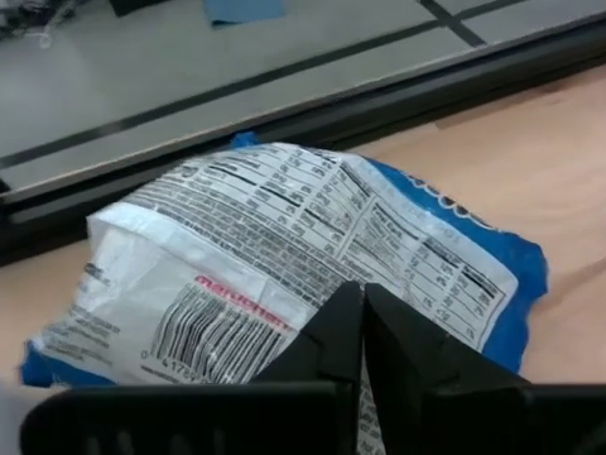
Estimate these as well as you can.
Say the depth of the noodle packet at (293,273). No need to be exact.
Answer: 114 millimetres
Say the depth of point (234,338). No need to be exact.
Answer: 110 millimetres
Say the depth of point (431,85). No need to be exact.
Answer: 203 millimetres
